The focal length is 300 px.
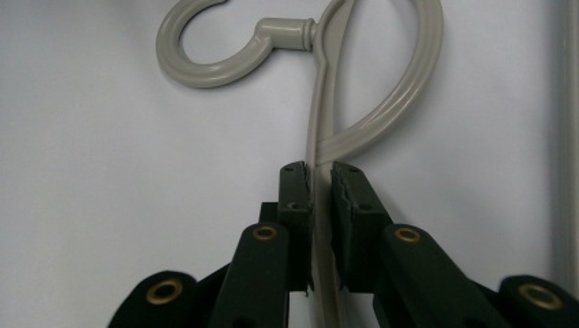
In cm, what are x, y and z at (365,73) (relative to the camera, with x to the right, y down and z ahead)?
(3.2, -3.8, 12.4)

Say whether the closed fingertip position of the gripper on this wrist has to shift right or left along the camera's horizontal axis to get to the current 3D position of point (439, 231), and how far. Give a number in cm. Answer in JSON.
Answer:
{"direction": "right", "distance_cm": 3.7}

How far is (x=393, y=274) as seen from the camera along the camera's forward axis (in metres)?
0.06

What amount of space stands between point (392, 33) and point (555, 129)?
0.236 ft

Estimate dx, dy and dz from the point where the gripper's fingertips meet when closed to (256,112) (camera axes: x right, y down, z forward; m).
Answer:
(-0.025, -0.031, 0.029)

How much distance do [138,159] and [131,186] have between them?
0.050 feet

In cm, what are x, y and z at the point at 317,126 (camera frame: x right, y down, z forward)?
(1.0, -1.4, 10.8)

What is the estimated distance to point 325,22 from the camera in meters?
0.14

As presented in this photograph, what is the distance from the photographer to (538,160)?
93 millimetres

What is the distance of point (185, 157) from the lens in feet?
0.51

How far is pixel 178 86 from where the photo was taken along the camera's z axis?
17.1 centimetres

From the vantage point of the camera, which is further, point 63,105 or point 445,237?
point 63,105

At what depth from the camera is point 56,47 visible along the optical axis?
20.1 cm

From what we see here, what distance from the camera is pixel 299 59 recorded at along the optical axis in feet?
0.47

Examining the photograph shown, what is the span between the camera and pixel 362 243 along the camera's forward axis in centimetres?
7.3

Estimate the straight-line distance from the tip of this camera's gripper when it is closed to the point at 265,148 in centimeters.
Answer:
3.0

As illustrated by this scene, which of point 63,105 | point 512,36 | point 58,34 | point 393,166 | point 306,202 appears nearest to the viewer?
point 306,202

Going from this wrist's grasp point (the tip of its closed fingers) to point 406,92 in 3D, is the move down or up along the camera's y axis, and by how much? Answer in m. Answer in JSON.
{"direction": "up", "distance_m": 0.032}

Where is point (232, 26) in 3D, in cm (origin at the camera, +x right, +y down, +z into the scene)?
(-3.3, -8.1, 17.5)

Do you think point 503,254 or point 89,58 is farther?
point 89,58

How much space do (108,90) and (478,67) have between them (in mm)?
195

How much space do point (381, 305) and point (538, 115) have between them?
8.6cm

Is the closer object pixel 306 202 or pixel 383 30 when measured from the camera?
pixel 306 202

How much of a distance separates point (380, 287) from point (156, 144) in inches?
5.35

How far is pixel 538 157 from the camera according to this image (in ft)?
0.31

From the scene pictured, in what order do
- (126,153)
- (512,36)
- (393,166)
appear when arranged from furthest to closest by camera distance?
(126,153) → (512,36) → (393,166)

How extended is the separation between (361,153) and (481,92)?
0.169ft
